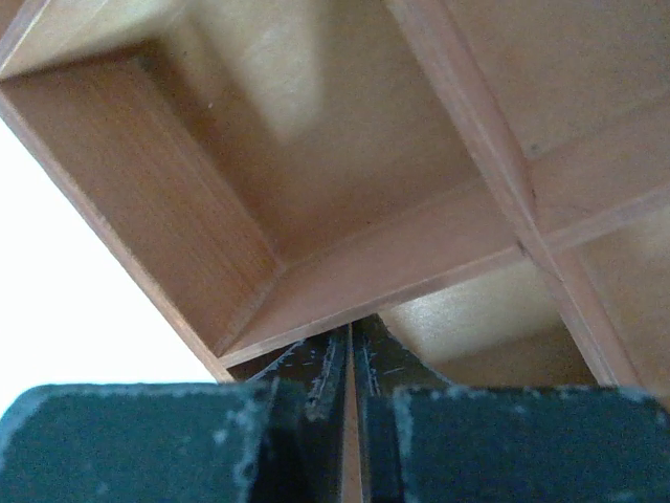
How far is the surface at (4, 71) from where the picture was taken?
10.2 cm
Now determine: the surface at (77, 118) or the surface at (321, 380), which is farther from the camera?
the surface at (77, 118)
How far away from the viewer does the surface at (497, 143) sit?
8.9 cm
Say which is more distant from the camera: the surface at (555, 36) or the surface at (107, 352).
the surface at (107, 352)
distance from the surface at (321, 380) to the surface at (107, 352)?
16.9 cm
